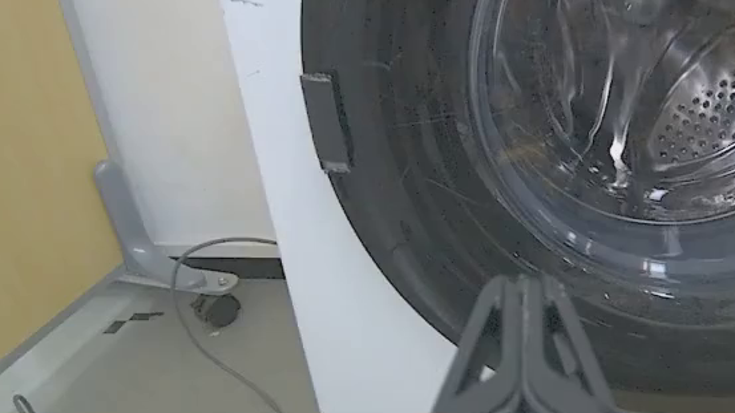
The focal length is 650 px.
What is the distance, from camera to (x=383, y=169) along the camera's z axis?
16.83 inches

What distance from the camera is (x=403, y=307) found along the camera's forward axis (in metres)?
0.504

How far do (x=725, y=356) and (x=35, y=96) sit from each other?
0.956 m

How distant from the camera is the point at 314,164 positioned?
0.470 m

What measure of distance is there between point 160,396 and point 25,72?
1.550 feet

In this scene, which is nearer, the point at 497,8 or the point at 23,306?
the point at 497,8

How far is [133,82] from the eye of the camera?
1.100 m

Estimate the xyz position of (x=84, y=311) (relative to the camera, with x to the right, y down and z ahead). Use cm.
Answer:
(-42.8, 16.7, 112.4)

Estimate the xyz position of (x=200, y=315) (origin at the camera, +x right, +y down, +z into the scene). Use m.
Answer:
(-0.262, 0.178, 1.125)

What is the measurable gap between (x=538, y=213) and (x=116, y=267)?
872 mm

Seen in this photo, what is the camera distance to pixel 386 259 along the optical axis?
1.483ft

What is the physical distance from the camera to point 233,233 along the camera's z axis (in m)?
1.176

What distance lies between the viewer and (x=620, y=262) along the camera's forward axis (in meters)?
0.460

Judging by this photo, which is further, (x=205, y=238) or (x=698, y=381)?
(x=205, y=238)

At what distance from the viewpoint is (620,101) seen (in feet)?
1.429

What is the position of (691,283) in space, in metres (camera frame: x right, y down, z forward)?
(0.236, 0.056, 0.441)

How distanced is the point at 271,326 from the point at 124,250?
0.277m

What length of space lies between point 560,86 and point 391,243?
0.158 m

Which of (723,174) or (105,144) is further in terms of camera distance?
(105,144)

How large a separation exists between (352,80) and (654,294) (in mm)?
260

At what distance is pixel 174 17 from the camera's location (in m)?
1.035
